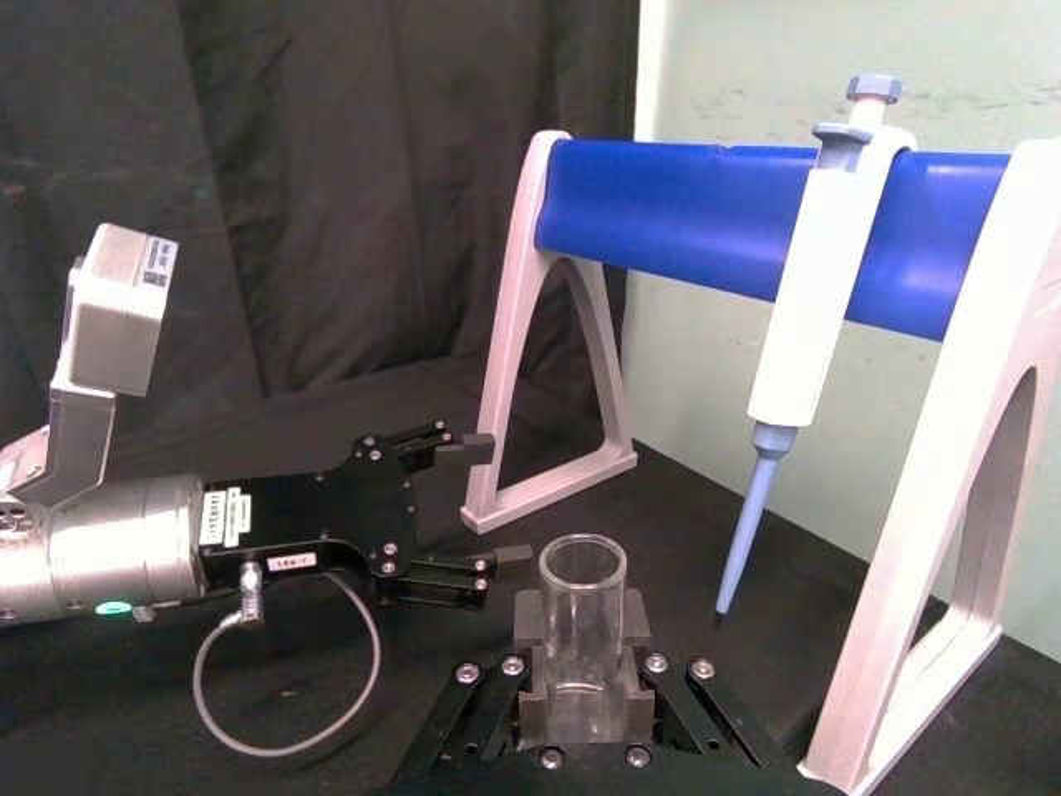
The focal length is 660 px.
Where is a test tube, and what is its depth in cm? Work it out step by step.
Location: (584, 564)
Edges: (546, 638), (622, 638)
Span in pixels = 622 − 546 = 76 px
Real span ≈ 1.6 cm
Distance from the camera = focal length × real span ÷ span in pixels = 660 × 1.6 ÷ 76 = 13.9 cm
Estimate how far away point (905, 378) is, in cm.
69.0
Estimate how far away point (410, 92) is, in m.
0.686
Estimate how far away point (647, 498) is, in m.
0.540
